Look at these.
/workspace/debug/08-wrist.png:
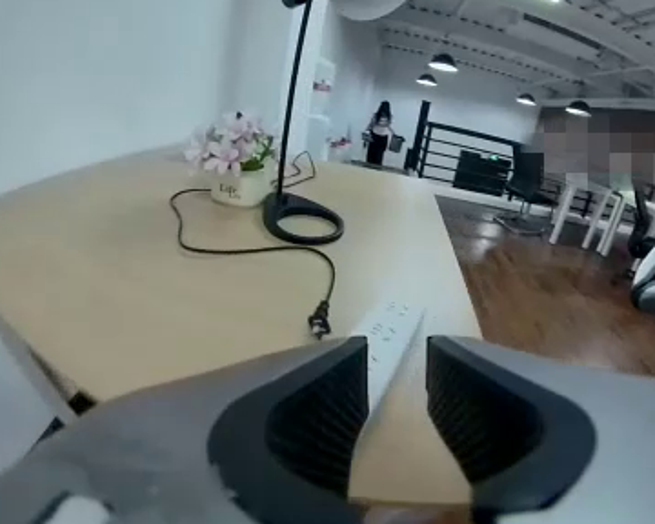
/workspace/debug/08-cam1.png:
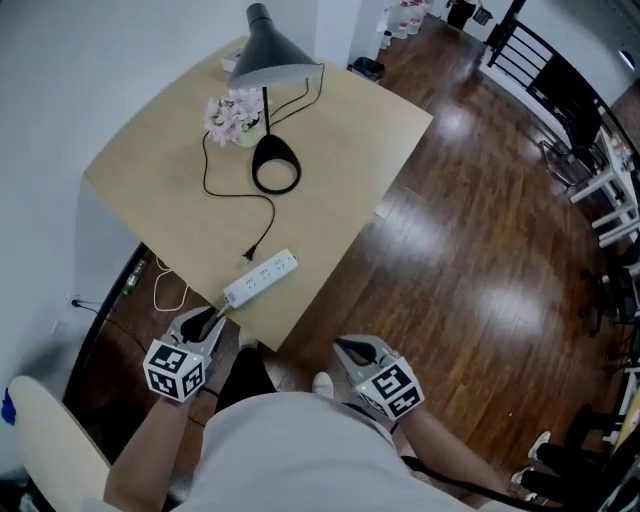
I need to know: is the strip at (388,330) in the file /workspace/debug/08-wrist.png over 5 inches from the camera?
Yes
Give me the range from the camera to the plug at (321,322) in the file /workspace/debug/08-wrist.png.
12.4 inches
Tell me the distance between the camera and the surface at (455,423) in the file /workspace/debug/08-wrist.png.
3.4 inches
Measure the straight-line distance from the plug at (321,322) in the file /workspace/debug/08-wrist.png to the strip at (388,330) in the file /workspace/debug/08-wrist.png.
2.9 inches
